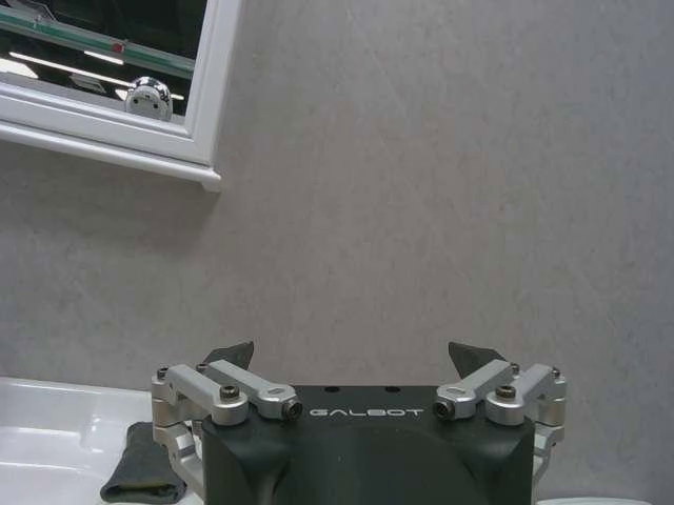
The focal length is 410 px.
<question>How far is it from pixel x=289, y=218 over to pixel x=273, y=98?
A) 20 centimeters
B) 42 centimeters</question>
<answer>A</answer>
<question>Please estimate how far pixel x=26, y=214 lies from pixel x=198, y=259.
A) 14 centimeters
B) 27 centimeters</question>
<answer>B</answer>
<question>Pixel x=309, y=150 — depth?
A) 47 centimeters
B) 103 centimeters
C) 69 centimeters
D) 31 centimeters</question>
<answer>C</answer>
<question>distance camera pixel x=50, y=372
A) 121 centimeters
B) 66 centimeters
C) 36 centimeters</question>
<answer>B</answer>
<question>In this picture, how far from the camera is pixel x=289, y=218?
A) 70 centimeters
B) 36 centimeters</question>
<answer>A</answer>
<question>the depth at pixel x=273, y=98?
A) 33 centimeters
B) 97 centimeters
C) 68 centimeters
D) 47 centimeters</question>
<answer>C</answer>
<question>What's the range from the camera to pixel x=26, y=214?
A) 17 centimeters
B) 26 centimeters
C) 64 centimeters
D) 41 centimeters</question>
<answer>C</answer>
